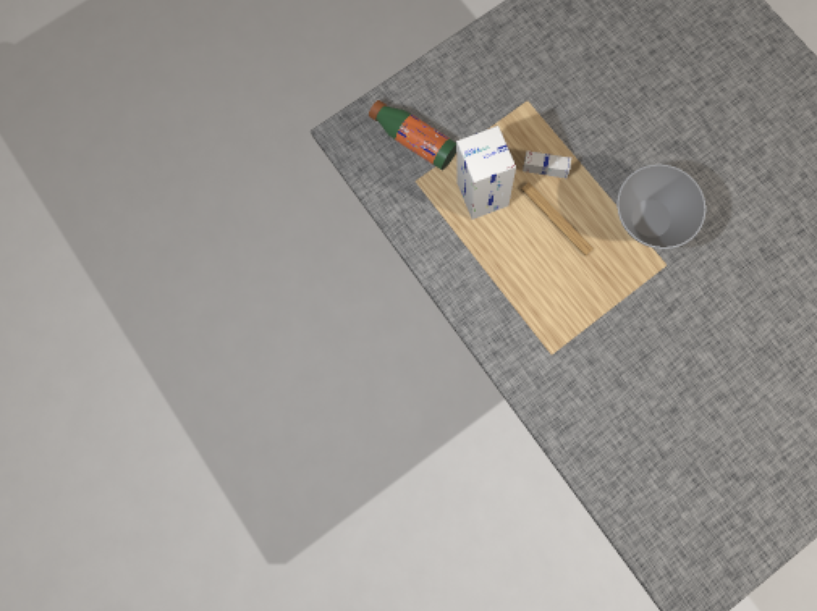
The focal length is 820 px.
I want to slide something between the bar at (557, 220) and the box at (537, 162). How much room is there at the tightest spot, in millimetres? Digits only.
16
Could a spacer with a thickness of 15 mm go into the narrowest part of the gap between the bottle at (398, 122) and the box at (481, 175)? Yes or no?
yes
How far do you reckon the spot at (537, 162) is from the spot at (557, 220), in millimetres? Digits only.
91
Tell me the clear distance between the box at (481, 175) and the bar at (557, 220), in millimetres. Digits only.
27
